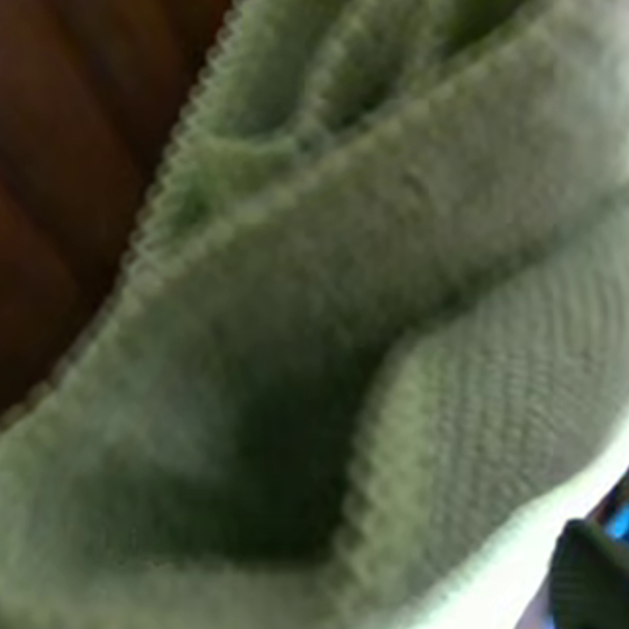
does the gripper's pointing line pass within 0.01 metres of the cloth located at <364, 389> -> no
